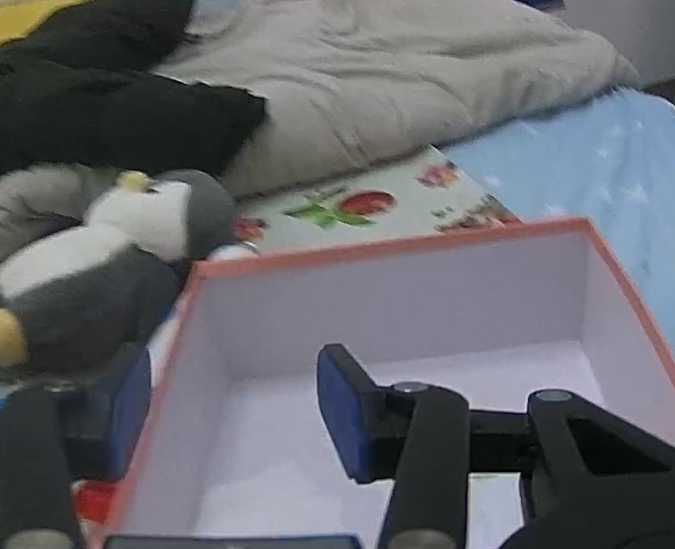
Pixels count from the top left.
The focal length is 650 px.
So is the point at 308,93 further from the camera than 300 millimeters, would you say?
yep
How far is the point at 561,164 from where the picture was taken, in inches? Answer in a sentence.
The point at 561,164 has a depth from the camera of 31.1 inches.
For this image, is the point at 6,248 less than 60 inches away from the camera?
yep
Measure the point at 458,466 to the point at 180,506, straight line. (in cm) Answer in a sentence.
The distance from the point at 458,466 to the point at 180,506 is 36.8 centimeters.
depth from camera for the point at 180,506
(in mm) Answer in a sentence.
The estimated depth of the point at 180,506 from the camera is 402 millimeters.
